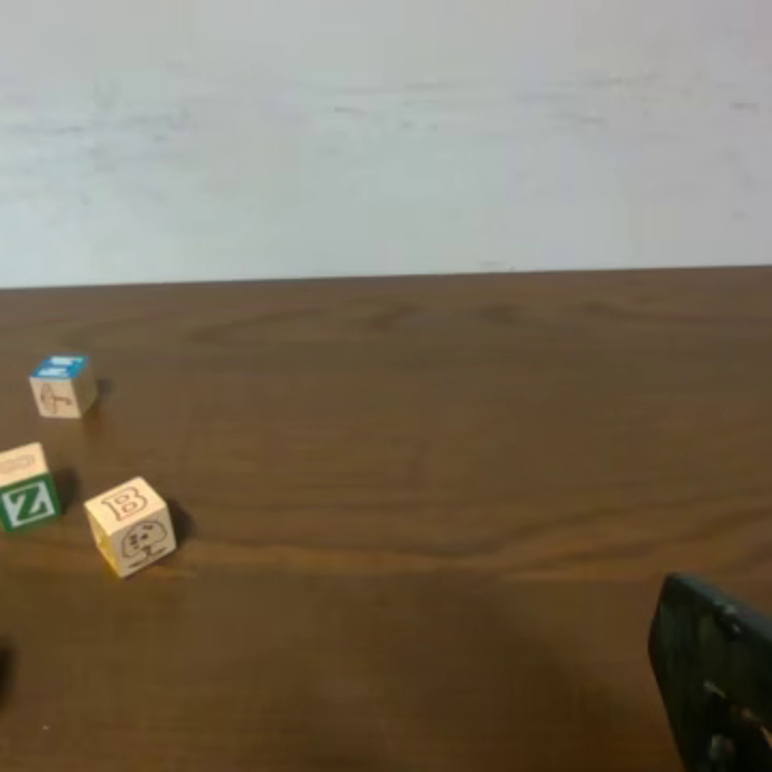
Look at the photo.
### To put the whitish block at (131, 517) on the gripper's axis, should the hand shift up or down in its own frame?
down

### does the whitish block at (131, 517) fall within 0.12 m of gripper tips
no

